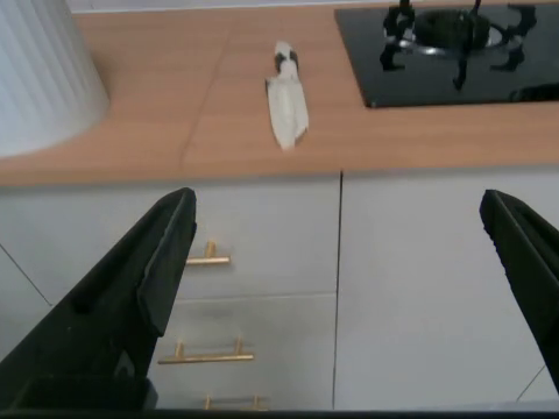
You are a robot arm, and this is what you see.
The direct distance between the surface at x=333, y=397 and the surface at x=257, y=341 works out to 34 centimeters.
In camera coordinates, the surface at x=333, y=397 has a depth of 86 centimeters.
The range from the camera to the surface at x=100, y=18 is 80 centimeters.
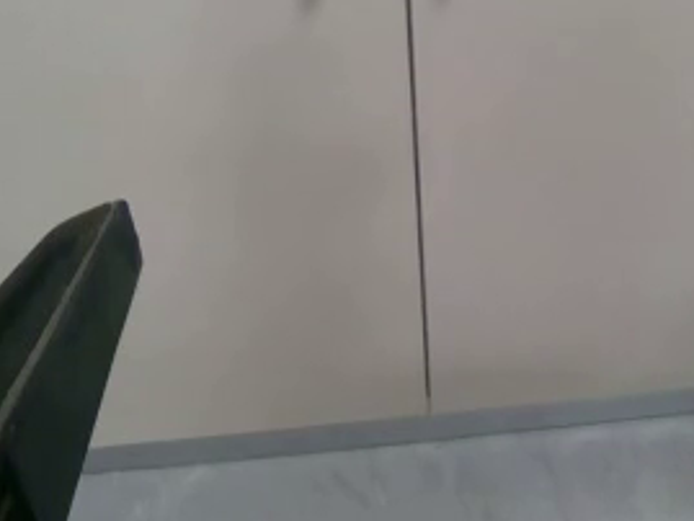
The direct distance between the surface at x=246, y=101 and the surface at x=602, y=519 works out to 56 centimeters.
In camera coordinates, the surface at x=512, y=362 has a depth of 76 centimeters.
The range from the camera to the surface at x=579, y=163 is 61 centimeters.
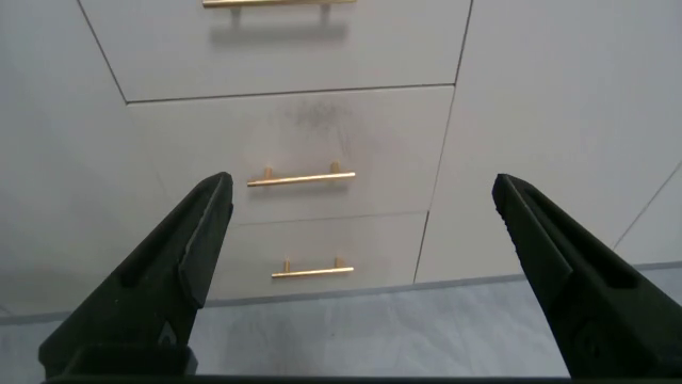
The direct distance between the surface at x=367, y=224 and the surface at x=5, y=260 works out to 64 centimeters.
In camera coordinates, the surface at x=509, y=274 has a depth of 79 centimeters.
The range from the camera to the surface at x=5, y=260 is 60 centimeters.
